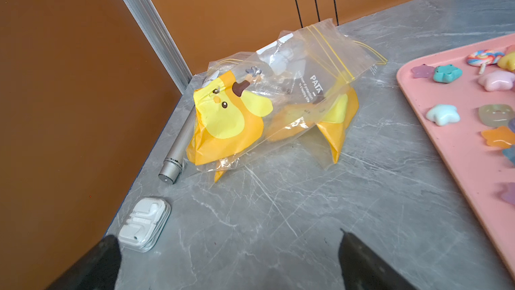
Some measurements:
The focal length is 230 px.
find the forward offset of the pink tray at [469, 164] from the fingertips along the approach axis
A: 5.9 in
B: 3.5 in
B
How far away from the fingertips is the silver metal cylinder at [173, 162]?
A: 6.8 in
B: 9.7 in
B
Estimate the distance between the fingertips and the ziploc bag at [278, 91].
A: 14.6 in
B: 7.5 in
C: 3.8 in
D: 28.7 in
B
side-to-side offset of the pink tray at [469, 164] from fingertips
A: left 7.8 in
B: right 7.8 in
B
